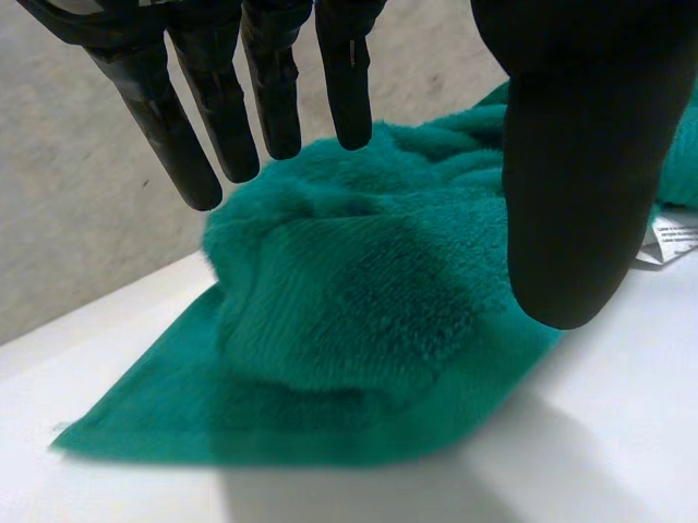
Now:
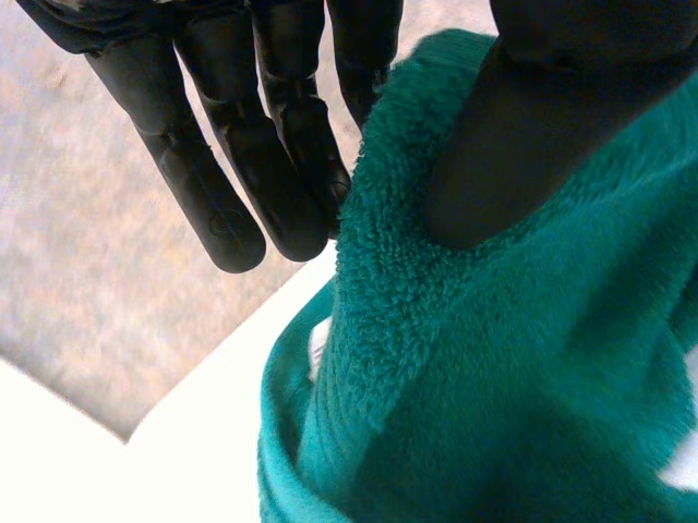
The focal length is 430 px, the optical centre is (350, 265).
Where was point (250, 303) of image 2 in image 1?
[121, 272]
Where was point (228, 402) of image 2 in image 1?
[16, 390]
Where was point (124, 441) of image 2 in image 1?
out of view
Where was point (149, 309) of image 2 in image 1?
out of view
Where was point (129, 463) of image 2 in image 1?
out of view
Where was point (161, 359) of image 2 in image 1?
out of view
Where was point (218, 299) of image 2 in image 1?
[79, 255]
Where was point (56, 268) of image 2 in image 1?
out of view
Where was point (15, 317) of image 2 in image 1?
out of view
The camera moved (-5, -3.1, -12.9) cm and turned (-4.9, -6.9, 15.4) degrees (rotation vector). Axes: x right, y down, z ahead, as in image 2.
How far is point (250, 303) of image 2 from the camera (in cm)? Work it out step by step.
In image 1: (121, 272)
Lens distortion: small
Corrected for the turn = (121, 272) rotated by (4.9, 6.9, -15.4) degrees = (188, 287)
Disparity in x = 188 - 250 = -62 px
Pixels from centre = 188 - 350 = -162 px
Depth = (focal length * move right - pixels from centre * move ahead) / disparity = (430 * (-5) - (-162) * (-12.9)) / (-62) = (-2150 - 2089.8) / (-62) = -4239.8 / (-62) = 68.4 cm
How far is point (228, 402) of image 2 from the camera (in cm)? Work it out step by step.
In image 1: (16, 390)
Lens distortion: small
Corrected for the turn = (16, 390) rotated by (4.9, 6.9, -15.4) degrees = (134, 412)
Disparity in x = 134 - 228 = -94 px
Pixels from centre = 134 - 350 = -216 px
Depth = (focal length * move right - pixels from centre * move ahead) / disparity = (430 * (-5) - (-216) * (-12.9)) / (-94) = (-2150 - 2786.4) / (-94) = -4936.4 / (-94) = 52.5 cm
